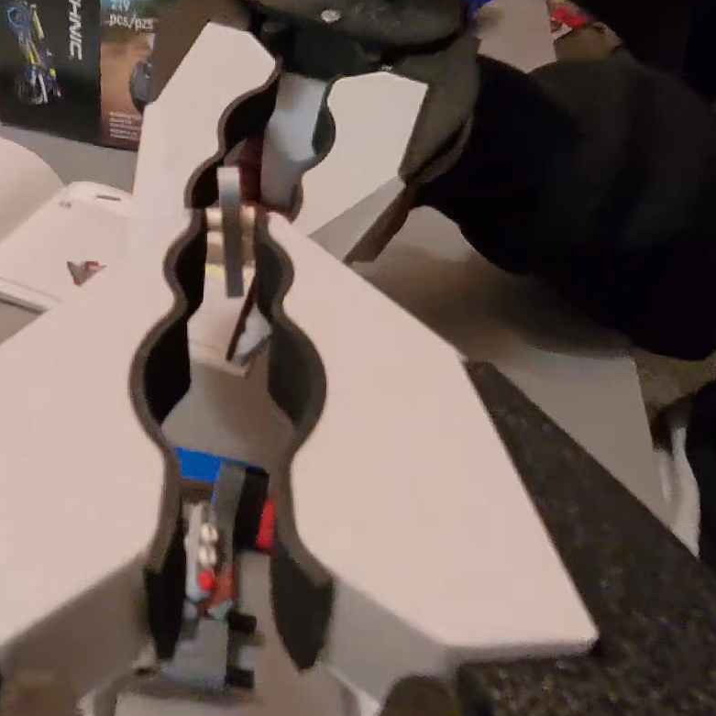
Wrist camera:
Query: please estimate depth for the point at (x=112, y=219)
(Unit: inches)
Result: 14.0 in.
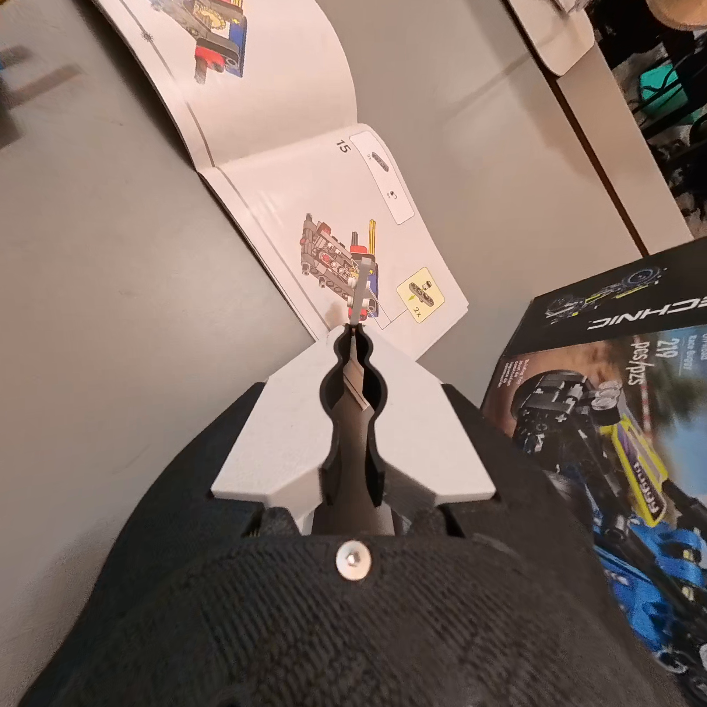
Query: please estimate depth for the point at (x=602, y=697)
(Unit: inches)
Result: 1.5 in.
